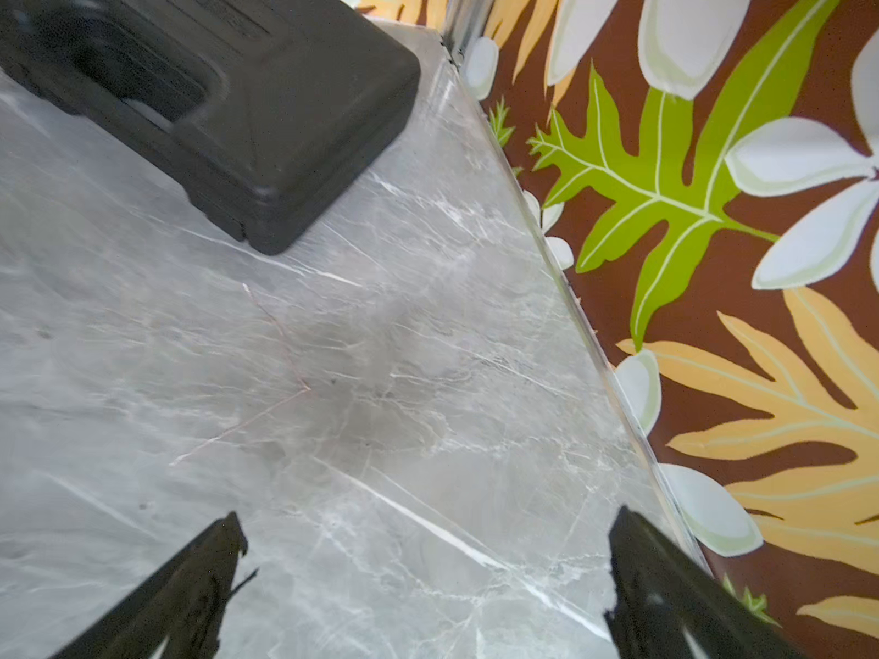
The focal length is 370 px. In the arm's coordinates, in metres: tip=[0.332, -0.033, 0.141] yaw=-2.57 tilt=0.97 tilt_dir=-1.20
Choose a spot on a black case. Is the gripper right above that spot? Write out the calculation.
Black case: pixel (212, 102)
Where the gripper would land: (352, 533)
Gap right in the picture ≈ -0.108 m
Gap up in the picture ≈ 0.204 m
Picture right, in the arm's axes = (cos(yaw), sin(yaw)) = (cos(-2.57), sin(-2.57)) = (-0.841, -0.541)
Picture up, in the arm's axes = (-sin(yaw), cos(yaw)) = (0.541, -0.841)
Move = gap right × picture right + gap up × picture up = -0.108 × (-0.841, -0.541) + 0.204 × (0.541, -0.841) = (0.201, -0.113) m
Target = tip + move = (0.332, -0.033) + (0.201, -0.113) = (0.533, -0.146) m
Distance to move = √(0.201² + (-0.113)²) = 0.231 m
Lined up (within 0.02 m)? 0.231 ≥ 0.02, so no
